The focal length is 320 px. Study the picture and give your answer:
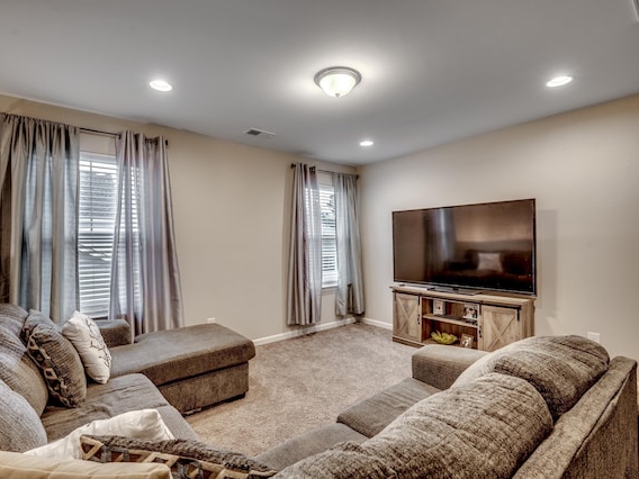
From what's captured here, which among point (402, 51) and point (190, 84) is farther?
point (190, 84)

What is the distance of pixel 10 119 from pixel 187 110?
1.37m

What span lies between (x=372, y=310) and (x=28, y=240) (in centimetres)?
424

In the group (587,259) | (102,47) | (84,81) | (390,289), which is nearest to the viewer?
(102,47)

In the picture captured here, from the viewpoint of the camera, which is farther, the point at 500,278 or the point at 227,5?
the point at 500,278

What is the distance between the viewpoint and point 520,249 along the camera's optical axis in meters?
3.26

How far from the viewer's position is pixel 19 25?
1.75 metres

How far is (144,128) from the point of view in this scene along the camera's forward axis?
3.24 meters

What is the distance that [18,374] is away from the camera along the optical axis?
142 centimetres

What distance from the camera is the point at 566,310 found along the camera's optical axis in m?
3.17

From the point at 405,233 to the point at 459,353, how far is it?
2444 mm

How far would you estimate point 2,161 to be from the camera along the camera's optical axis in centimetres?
250

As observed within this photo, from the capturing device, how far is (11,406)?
3.48 feet

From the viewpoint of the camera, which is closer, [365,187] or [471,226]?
[471,226]

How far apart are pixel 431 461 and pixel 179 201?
3431 millimetres

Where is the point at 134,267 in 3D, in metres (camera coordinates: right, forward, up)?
(-1.82, 3.07, -0.27)

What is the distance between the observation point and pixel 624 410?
3.84ft

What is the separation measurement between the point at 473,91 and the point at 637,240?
1918 millimetres

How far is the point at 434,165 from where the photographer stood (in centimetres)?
423

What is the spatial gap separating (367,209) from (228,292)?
2.54 meters

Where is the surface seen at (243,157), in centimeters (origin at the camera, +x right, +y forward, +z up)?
(-97, 399, 104)

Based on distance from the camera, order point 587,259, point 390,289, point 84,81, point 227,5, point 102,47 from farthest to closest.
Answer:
point 390,289
point 587,259
point 84,81
point 102,47
point 227,5

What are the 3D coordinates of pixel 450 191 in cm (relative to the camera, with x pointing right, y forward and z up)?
(166, 407, 61)
